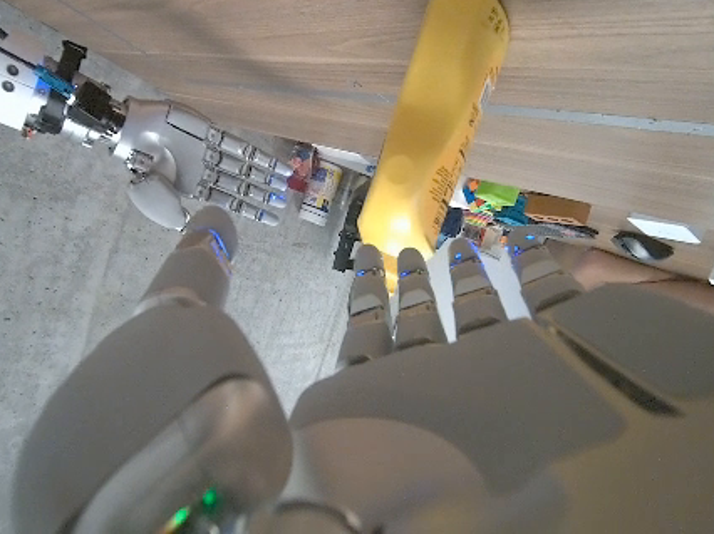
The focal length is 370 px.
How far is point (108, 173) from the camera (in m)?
0.862
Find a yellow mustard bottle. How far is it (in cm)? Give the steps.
Location: (436, 116)
Edge pixels: (388, 124), (468, 150)
Size in pixels = √((468 - 388)² + (150 - 124)²) = 84 px
True size ≈ 5.4 cm
Depth = focal length × true size / size in pixels = 370 × 5.4 / 84 = 23.8 cm
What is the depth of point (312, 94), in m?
0.515
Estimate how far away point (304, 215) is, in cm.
136.5
